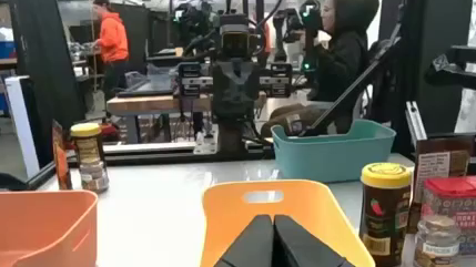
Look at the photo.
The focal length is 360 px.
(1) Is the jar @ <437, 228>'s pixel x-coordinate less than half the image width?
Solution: No
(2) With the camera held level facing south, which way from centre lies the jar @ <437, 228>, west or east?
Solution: West
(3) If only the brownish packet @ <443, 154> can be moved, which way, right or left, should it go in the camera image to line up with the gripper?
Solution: Left
